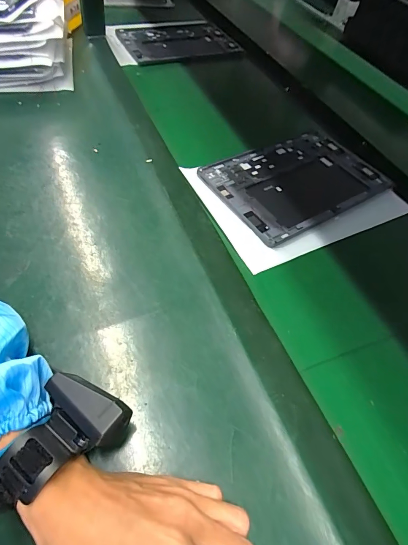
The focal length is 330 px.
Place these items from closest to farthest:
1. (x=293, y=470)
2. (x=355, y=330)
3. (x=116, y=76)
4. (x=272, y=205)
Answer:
(x=293, y=470) < (x=355, y=330) < (x=272, y=205) < (x=116, y=76)

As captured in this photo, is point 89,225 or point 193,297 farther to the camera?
point 89,225

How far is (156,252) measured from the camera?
0.388 m

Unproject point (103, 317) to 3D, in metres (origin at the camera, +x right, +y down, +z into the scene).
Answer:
(-0.106, 0.046, 0.333)

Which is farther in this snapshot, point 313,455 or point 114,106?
point 114,106

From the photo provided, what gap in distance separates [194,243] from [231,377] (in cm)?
16.8

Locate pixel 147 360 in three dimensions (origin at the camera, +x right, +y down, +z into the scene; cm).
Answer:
(-5.6, 8.4, 31.3)

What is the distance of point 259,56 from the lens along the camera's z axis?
0.771 metres

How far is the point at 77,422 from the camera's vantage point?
0.766 ft

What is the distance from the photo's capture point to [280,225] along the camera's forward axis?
0.444m

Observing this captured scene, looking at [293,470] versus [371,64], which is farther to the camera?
[371,64]

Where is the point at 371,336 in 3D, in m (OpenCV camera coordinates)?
(0.177, 0.068, 0.374)

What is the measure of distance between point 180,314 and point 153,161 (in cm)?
25.3

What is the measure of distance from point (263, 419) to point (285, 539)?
0.083m

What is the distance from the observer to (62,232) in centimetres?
39.0

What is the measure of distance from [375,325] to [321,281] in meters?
0.073

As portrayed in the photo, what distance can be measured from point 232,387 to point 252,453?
55 millimetres

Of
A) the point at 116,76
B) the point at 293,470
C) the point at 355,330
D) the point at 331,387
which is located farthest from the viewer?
the point at 116,76

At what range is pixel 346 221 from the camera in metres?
0.473

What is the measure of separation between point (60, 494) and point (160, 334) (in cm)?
15.8

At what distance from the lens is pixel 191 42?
79.4 cm

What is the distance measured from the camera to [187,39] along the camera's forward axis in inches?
31.37

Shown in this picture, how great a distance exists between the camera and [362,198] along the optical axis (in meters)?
0.507
